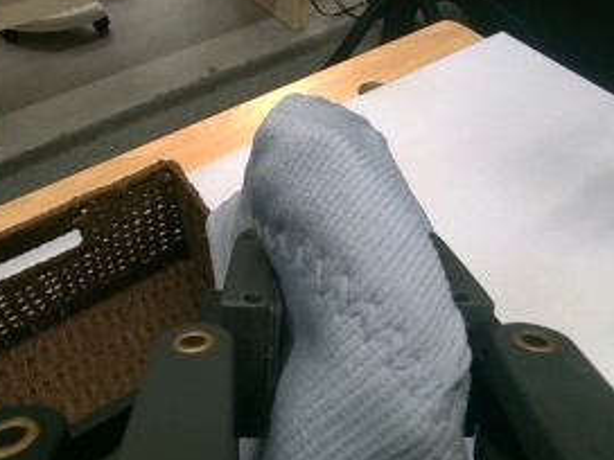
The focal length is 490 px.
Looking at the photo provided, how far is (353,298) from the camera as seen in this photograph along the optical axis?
74 millimetres

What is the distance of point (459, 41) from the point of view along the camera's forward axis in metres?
0.80

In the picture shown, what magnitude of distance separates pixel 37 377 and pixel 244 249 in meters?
0.39

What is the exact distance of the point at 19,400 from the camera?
15.21 inches

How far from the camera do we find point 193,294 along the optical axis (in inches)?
17.97

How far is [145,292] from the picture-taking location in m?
0.46

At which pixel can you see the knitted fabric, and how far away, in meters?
[346,246], 0.076 meters

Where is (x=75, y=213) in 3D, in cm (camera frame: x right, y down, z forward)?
(-18.3, -1.3, 37.7)

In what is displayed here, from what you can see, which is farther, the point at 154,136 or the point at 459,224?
the point at 154,136

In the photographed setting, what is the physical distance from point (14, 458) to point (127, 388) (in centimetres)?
38.0

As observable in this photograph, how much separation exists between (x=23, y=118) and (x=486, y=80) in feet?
4.65

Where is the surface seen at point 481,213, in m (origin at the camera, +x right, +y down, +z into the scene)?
(0.191, -0.019, 0.548)

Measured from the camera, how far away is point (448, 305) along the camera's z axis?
0.08 meters

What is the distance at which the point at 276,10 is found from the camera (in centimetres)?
194.4

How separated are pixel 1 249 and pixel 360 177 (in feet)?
1.19

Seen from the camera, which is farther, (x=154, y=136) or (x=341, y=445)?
(x=154, y=136)

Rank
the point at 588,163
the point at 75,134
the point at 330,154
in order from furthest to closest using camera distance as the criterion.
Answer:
the point at 75,134 → the point at 588,163 → the point at 330,154

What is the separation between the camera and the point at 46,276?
40.2 cm
